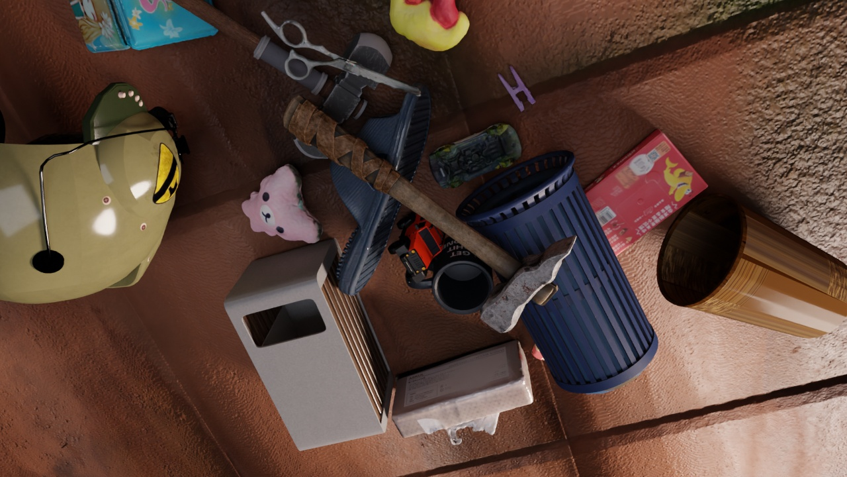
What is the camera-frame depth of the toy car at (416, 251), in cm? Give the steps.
Opposite edges: (433, 225), (411, 280)
Physical size across the view ≈ 6.9 cm
Apparent size = √((433 − 411)² + (280 − 225)²) = 59 px
Focal length ≈ 610 px
Distance from the camera = focal length × physical size ÷ apparent size = 610 × 6.9 ÷ 59 = 71.3 cm
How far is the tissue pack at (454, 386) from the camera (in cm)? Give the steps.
Opposite edges: (393, 422), (529, 376)
Physical size across the view ≈ 18.8 cm
Apparent size = √((529 − 393)² + (422 − 376)²) = 144 px
Distance from the camera = focal length × physical size ÷ apparent size = 610 × 18.8 ÷ 144 = 79.6 cm
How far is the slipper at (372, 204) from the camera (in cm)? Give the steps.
Opposite edges: (423, 87), (341, 291)
Physical size across the view ≈ 24.9 cm
Apparent size = √((423 − 341)² + (291 − 87)²) = 220 px
Distance from the camera = focal length × physical size ÷ apparent size = 610 × 24.9 ÷ 220 = 69.0 cm
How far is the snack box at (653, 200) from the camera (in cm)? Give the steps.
Opposite edges: (599, 223), (685, 157)
Physical size across the view ≈ 12.6 cm
Apparent size = √((685 − 599)² + (223 − 157)²) = 108 px
Distance from the camera = focal length × physical size ÷ apparent size = 610 × 12.6 ÷ 108 = 71.2 cm
